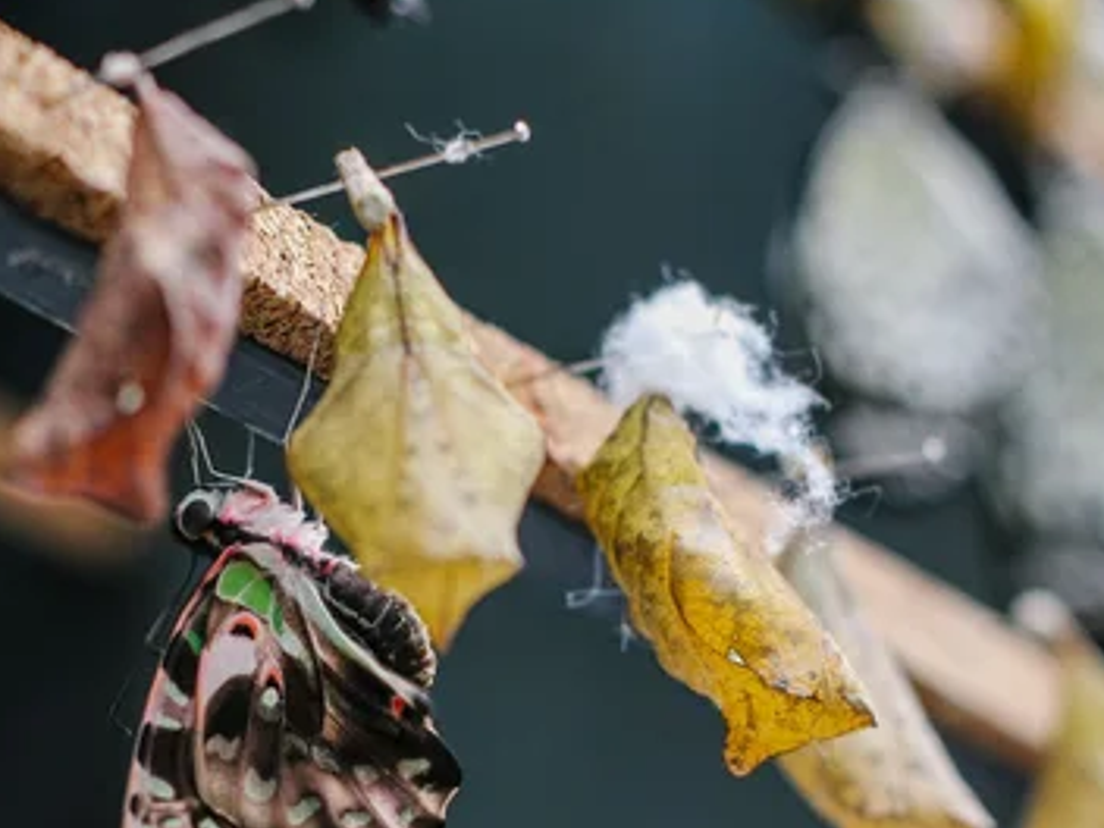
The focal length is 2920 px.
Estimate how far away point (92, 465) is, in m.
0.193
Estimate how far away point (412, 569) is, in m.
0.205
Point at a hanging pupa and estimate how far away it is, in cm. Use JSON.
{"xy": [415, 434], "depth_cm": 21.0}
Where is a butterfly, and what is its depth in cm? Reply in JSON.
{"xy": [271, 751], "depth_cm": 20.8}
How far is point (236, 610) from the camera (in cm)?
20.9
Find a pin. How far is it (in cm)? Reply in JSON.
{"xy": [437, 158], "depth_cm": 23.2}
